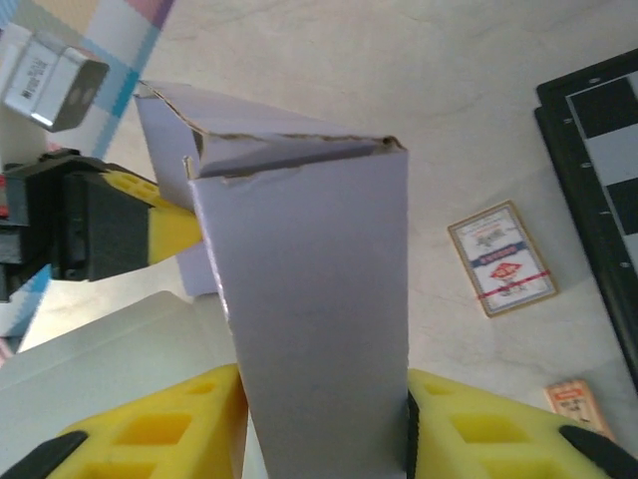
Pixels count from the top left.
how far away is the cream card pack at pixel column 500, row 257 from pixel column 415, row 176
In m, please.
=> 0.119m
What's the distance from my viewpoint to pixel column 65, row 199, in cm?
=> 20.9cm
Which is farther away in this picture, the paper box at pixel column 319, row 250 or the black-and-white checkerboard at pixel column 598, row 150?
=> the black-and-white checkerboard
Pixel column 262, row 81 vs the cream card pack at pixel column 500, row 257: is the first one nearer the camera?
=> nope
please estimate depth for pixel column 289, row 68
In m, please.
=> 0.505m
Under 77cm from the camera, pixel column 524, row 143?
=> yep
